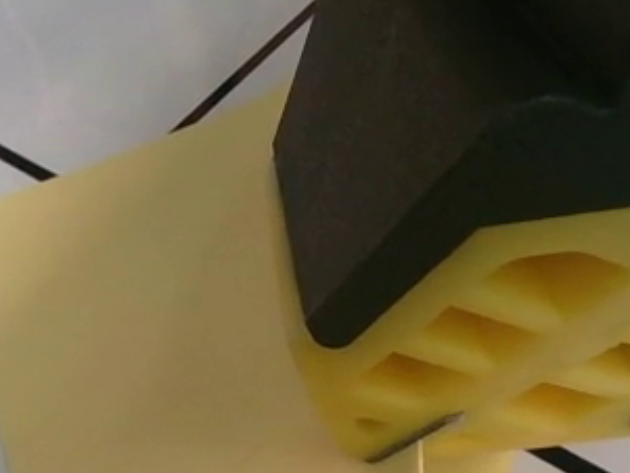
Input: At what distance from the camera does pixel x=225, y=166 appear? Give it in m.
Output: Around 0.195 m.
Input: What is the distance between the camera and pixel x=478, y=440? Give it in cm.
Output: 10.8 cm, roughly.
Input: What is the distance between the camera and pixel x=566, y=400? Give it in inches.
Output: About 4.0 in.
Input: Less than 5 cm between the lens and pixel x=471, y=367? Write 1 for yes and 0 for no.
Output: 0
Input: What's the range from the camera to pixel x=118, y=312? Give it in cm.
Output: I'd estimate 16.9 cm.
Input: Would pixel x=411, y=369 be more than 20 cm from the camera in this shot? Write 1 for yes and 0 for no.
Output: 0
